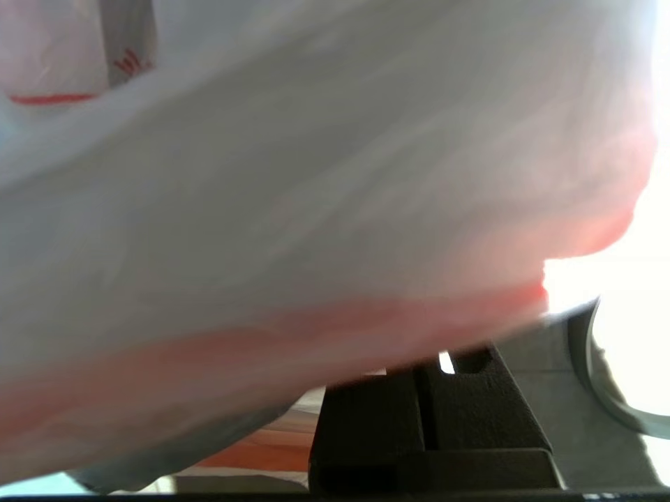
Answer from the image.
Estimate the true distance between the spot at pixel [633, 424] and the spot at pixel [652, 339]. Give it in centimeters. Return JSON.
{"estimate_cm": 9.7}
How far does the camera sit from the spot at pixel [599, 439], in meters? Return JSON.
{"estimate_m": 0.429}
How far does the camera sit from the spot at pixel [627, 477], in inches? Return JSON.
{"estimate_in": 17.7}
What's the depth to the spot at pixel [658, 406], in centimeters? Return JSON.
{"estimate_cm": 41.1}
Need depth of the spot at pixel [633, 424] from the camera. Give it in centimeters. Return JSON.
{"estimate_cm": 41.8}
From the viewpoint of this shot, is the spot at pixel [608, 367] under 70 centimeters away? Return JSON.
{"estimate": true}
